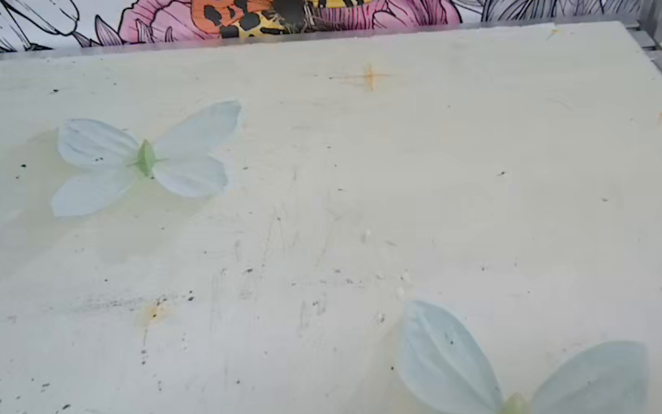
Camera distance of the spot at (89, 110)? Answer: Approx. 372 mm
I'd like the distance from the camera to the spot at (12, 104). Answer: Approx. 383 mm
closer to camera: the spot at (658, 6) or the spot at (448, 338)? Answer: The spot at (448, 338)
